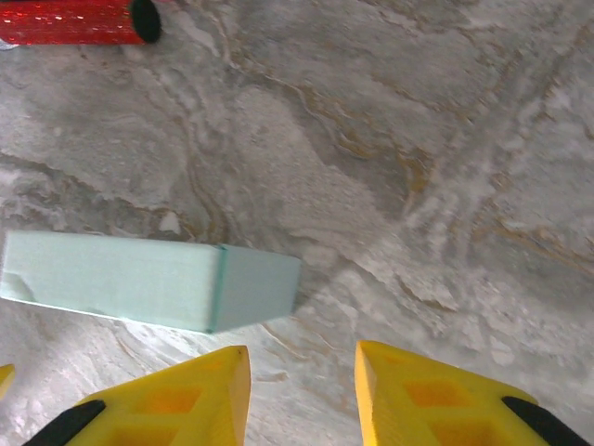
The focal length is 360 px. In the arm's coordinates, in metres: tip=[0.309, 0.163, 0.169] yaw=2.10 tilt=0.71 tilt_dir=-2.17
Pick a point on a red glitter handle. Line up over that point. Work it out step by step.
Red glitter handle: pixel (30, 22)
Spot straight below the gripper: (384, 318)
Gap right in the picture ≈ -0.313 m
Gap up in the picture ≈ 0.279 m
Picture right, in the arm's axes = (cos(yaw), sin(yaw)) = (cos(2.10), sin(2.10)) = (-0.505, 0.863)
Picture up, in the arm's axes = (-sin(yaw), cos(yaw)) = (-0.863, -0.505)
Move = gap right * picture right + gap up * picture up = -0.313 * (-0.505, 0.863) + 0.279 * (-0.863, -0.505) = (-0.083, -0.411) m
New position = tip + move = (0.309, 0.163) + (-0.083, -0.411) = (0.226, -0.248) m
Distance to move = sqrt((-0.083)^2 + (-0.411)^2) = 0.419 m
Lined up before moving (within 0.02 m)? 0.419 >= 0.02, so no
